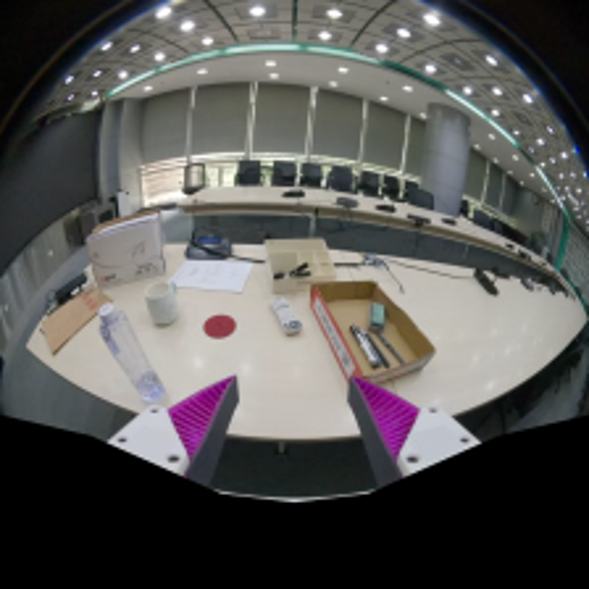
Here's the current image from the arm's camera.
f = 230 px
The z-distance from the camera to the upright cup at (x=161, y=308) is fifty-three centimetres.
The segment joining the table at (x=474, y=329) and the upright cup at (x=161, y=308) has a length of one hundred four centimetres.
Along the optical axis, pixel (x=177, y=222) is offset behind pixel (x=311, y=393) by three hundred fifteen centimetres.
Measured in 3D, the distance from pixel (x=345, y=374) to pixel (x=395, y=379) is thirteen centimetres.
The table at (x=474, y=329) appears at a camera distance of sixty-six centimetres.
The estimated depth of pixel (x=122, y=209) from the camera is three hundred sixteen centimetres.
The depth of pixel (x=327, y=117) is four hundred six centimetres.
